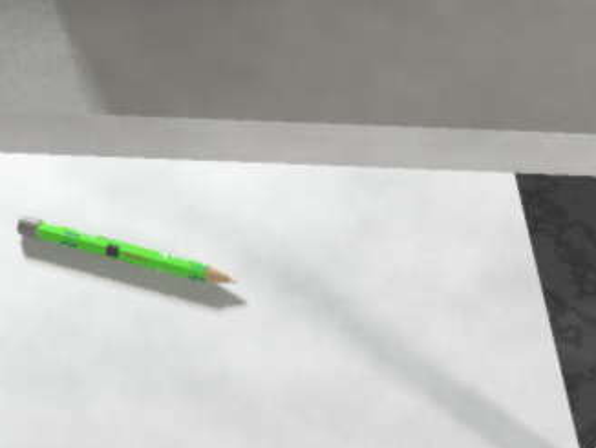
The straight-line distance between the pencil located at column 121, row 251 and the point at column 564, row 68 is 249 millimetres.
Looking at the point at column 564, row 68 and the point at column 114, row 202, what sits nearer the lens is the point at column 564, row 68.
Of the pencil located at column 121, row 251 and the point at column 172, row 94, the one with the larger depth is the pencil located at column 121, row 251.
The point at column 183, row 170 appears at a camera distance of 460 millimetres.
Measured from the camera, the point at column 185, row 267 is 411 millimetres away.
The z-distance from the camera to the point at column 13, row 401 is 370 millimetres.
